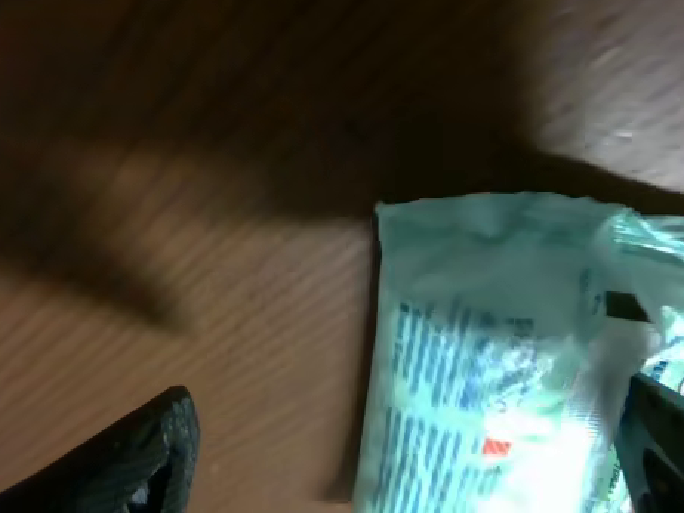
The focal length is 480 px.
Figure out the three-component gripper-frame offset to the pale green plastic packet at (515, 349).
A) right by 0.9 in; up by 0.8 in; back by 0.1 in
B) left by 0.9 in; up by 0.8 in; back by 0.1 in
A
